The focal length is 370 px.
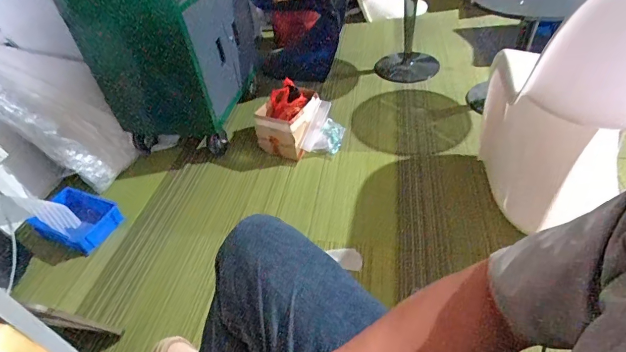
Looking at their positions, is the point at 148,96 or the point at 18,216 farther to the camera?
the point at 148,96

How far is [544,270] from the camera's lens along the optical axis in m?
0.289

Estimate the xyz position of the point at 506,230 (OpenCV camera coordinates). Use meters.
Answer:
(0.705, 0.200, 1.343)

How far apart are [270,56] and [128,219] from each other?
5.560 feet

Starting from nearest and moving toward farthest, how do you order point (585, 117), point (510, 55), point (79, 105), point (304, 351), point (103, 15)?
point (304, 351), point (585, 117), point (510, 55), point (103, 15), point (79, 105)

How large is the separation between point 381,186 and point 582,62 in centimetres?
76.5

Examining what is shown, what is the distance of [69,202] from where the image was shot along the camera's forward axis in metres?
1.365

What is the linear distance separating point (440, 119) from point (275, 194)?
808 millimetres

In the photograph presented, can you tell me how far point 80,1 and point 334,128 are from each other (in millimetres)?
1066

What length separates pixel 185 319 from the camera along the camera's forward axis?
1.193 meters

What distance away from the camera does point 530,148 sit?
1.074 m

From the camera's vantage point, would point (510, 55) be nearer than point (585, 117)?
No

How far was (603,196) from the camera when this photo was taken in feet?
4.917

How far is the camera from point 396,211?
1.441 metres

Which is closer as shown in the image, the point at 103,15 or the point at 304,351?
the point at 304,351

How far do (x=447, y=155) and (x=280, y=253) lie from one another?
1232 millimetres

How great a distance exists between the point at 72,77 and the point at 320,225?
1.195 meters

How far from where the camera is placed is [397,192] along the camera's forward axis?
1.460 metres

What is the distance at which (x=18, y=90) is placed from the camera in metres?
1.338

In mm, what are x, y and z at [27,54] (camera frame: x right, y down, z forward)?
(-1083, -461, 1396)

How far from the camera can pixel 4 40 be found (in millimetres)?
1384

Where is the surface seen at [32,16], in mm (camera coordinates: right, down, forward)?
(-1056, -600, 1383)

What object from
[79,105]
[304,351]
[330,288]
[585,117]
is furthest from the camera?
[79,105]
